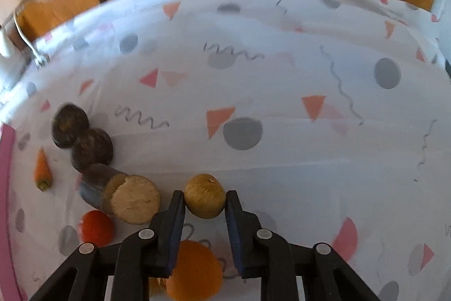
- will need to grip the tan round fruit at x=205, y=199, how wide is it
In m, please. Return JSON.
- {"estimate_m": 0.024}
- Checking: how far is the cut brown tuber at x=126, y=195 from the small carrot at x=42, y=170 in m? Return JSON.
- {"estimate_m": 0.134}
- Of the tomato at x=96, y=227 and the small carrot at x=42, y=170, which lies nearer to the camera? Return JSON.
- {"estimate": "tomato"}
